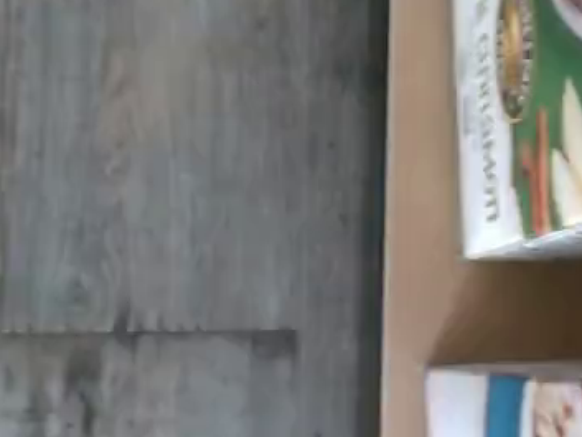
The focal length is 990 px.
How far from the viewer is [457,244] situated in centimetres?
39.1

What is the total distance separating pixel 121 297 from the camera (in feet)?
1.50

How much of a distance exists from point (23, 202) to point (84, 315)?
5.9 cm

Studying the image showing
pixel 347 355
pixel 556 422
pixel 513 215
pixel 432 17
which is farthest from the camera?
pixel 347 355

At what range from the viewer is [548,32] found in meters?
0.28

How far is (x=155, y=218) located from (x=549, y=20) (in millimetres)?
235

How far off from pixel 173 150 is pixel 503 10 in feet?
0.64

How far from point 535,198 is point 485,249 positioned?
0.06 metres

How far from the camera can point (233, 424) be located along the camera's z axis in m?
0.45

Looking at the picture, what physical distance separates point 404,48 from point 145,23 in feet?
0.46

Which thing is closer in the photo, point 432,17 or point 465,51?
point 465,51

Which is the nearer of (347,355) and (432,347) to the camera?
(432,347)

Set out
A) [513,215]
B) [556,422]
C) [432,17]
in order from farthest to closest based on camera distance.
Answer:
[432,17]
[513,215]
[556,422]

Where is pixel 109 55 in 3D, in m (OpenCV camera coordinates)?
(-0.085, -0.077, 0.473)

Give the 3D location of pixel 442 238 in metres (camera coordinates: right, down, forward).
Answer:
(0.060, 0.008, 0.391)

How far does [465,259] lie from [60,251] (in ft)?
0.61

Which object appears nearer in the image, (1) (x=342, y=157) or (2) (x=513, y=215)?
(2) (x=513, y=215)

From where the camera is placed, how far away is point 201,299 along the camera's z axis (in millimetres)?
459

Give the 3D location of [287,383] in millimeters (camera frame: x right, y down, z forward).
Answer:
(-1, 75, 457)

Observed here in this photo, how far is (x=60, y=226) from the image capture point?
0.46 m

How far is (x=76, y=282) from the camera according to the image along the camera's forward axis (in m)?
0.46

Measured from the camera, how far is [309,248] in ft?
1.53

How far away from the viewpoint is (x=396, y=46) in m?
0.40
